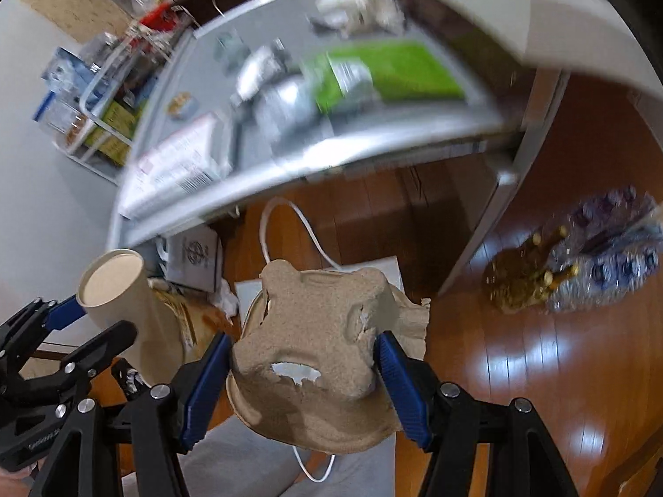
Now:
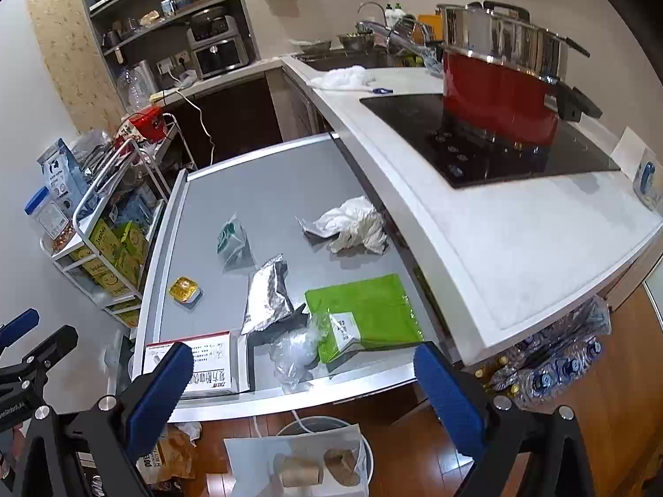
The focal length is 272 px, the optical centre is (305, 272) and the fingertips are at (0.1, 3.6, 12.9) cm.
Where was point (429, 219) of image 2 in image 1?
out of view
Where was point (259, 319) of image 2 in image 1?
[247, 89]
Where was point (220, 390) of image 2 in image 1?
[196, 175]
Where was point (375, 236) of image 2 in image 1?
[391, 16]
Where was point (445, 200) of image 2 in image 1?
out of view
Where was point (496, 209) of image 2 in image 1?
out of view
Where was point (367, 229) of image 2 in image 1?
[378, 5]
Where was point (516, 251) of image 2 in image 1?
out of view
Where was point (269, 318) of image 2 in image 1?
[259, 84]
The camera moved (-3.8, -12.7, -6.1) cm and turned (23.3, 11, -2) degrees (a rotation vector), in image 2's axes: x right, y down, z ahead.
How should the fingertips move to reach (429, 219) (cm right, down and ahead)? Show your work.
Same point in image 1: out of view, so can't triangulate
Depth ≈ 21.1 cm
Right of the camera ≈ 10.5 cm
Down from the camera ≈ -4.5 cm
From the fingertips = (right, down, depth) − fingertips = (10.5, -4.5, 21.1) − (0.1, 3.6, 12.9) = (10.4, -8.1, 8.2) cm
Between the fingers? no
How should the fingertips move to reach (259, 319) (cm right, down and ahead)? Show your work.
Same point in image 1: (247, 89)
Lens distortion: too large to triangulate
Depth ≈ 29.1 cm
Right of the camera ≈ -5.1 cm
Down from the camera ≈ 5.2 cm
From the fingertips = (right, down, depth) − fingertips = (-5.1, 5.2, 29.1) − (0.1, 3.6, 12.9) = (-5.2, 1.6, 16.2) cm
Between the fingers? no
